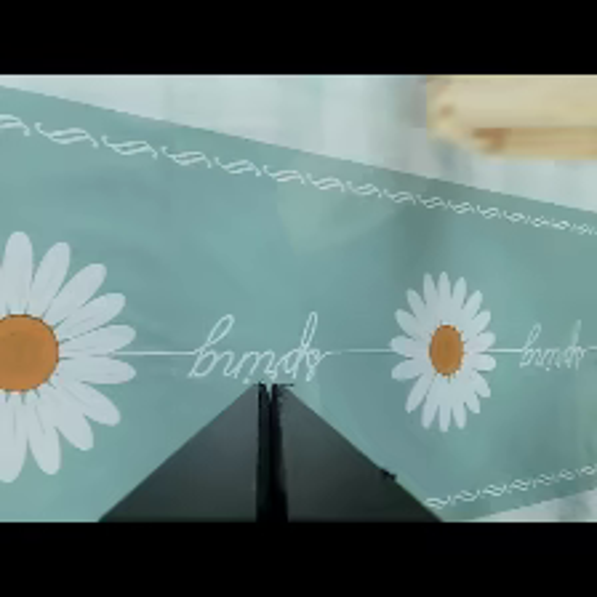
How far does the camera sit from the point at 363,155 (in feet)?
1.493

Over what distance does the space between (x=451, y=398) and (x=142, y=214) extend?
0.898 feet

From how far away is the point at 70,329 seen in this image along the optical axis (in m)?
0.330

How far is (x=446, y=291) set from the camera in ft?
1.620

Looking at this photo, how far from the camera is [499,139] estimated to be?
0.506 meters

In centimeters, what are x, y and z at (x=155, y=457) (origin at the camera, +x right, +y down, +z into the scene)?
(-6.7, 8.2, 35.2)

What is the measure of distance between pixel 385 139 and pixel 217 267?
174 mm

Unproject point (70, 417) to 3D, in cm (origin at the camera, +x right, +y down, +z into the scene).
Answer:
(-10.6, 5.5, 32.7)

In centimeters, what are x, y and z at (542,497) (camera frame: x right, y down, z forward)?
(22.5, 16.1, 54.5)

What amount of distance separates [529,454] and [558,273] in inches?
6.52

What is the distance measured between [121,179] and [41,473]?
159mm

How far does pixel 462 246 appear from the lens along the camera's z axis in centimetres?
50.8

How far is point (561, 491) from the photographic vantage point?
22.10 inches

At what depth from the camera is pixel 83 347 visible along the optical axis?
13.14 inches

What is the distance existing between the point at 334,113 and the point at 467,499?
0.306 m

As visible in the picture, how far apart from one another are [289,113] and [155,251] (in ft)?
0.445

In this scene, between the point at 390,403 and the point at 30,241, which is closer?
the point at 30,241

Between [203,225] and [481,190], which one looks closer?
[203,225]

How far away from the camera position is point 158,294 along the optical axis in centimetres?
35.9

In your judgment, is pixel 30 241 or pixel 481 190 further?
pixel 481 190

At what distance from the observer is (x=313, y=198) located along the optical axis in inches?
16.80
